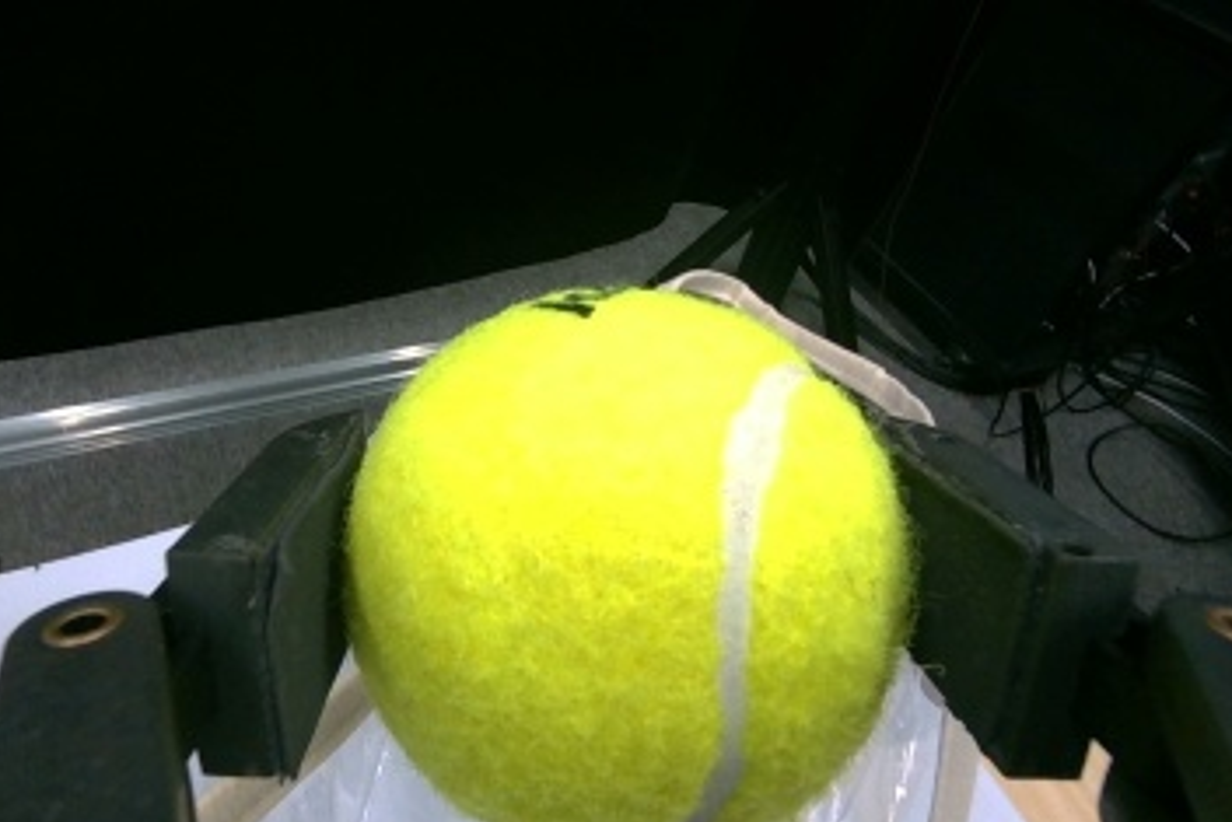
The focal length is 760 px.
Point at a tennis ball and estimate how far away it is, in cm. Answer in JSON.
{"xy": [628, 585], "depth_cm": 6.7}
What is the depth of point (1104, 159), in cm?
120.1
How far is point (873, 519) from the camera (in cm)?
7.6
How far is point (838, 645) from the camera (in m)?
0.072
